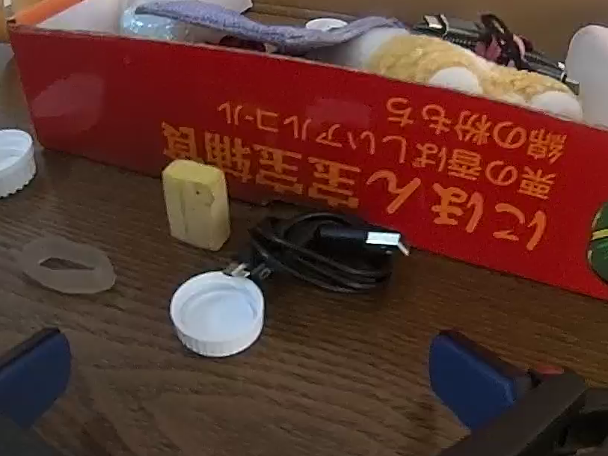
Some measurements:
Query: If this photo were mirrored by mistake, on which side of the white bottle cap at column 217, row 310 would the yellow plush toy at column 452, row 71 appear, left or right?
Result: left
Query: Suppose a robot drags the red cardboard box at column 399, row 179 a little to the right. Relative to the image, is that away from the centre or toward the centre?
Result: away from the centre
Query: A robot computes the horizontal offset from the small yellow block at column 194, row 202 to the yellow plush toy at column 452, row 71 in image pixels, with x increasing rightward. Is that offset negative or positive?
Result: positive
